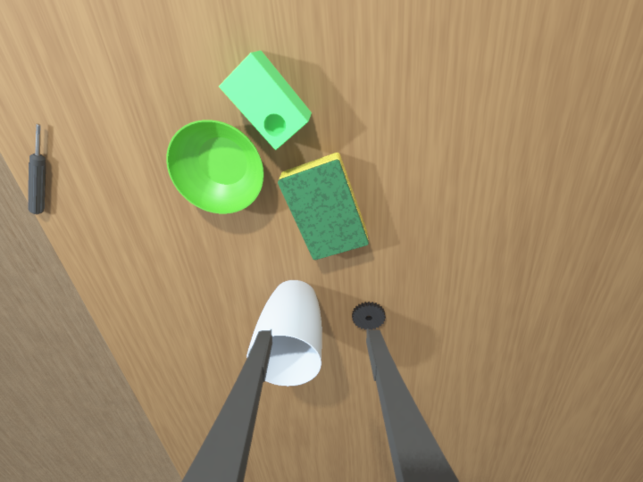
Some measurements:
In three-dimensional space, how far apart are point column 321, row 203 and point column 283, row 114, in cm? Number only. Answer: 10
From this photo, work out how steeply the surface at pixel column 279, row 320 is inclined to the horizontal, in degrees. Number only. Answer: 89
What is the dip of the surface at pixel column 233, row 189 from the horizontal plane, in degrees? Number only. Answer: 39
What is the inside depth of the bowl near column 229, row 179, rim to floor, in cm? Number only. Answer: 3
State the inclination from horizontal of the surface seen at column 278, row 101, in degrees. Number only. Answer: 0
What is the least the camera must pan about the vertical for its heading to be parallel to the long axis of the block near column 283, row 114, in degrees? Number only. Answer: 45
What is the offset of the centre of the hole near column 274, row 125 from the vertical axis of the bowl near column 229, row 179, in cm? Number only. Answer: 8
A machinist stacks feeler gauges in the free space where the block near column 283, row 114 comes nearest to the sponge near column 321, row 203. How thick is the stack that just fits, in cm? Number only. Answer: 3
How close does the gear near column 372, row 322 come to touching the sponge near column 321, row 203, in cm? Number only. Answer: 10
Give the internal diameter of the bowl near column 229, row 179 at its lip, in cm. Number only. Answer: 9
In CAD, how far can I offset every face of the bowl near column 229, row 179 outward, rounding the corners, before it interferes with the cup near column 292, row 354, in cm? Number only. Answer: 12
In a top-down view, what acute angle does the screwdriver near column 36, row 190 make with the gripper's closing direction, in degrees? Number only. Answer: 66
